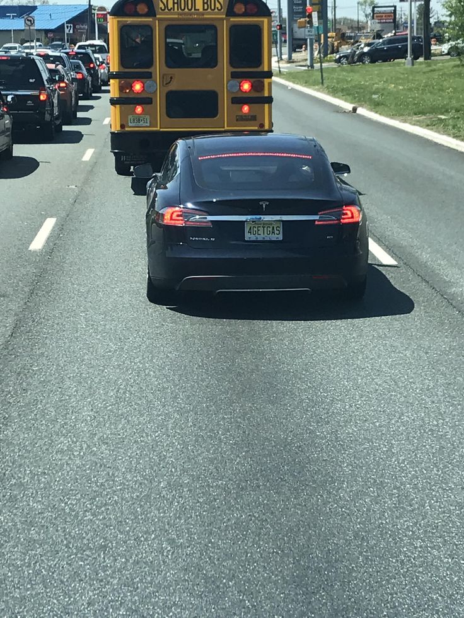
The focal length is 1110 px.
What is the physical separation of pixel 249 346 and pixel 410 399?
1.67 metres

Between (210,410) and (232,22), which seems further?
(232,22)

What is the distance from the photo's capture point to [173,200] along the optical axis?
8953 millimetres

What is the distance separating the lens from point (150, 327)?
8625 mm

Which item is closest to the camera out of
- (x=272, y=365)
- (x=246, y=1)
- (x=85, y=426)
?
(x=85, y=426)

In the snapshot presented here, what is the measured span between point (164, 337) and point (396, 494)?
340 centimetres

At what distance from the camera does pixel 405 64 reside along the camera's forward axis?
6625 centimetres

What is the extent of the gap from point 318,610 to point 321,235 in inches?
196

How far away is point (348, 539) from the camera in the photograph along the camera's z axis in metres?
4.73

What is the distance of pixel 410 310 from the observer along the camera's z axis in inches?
360

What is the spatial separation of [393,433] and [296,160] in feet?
12.5

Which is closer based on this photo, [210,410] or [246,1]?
[210,410]

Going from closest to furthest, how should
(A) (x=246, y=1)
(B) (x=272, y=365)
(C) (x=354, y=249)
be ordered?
(B) (x=272, y=365) → (C) (x=354, y=249) → (A) (x=246, y=1)

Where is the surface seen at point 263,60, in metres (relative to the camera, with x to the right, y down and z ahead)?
(0.49, -3.94, 17.53)

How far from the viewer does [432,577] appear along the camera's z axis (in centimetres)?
436

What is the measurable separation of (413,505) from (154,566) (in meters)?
1.31

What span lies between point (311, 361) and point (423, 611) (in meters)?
3.62

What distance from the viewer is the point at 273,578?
4.36m

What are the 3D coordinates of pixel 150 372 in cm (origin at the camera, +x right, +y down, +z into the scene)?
(-54, 42, 735)

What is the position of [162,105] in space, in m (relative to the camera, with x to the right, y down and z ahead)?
(-1.09, -3.21, 17.48)

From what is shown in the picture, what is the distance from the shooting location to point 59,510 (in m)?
5.04

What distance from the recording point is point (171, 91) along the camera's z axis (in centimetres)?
1748

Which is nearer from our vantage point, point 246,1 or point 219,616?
point 219,616
